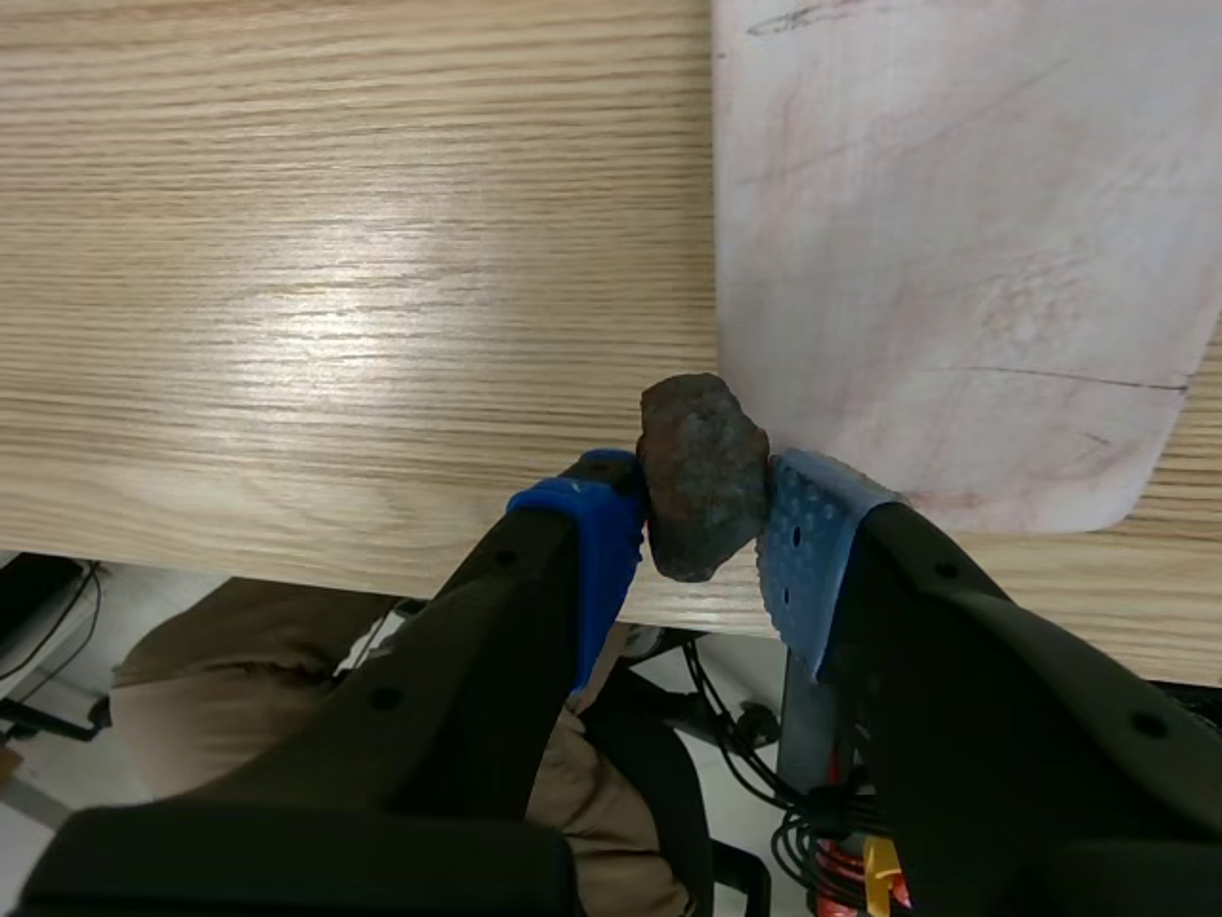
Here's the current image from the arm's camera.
The span of the mineral from edge to edge is 2.2 centimetres.
Of the two, the mineral and the plate, the one nearest the camera is the plate.
The span of the mineral along its longest direction is 3.4 centimetres.
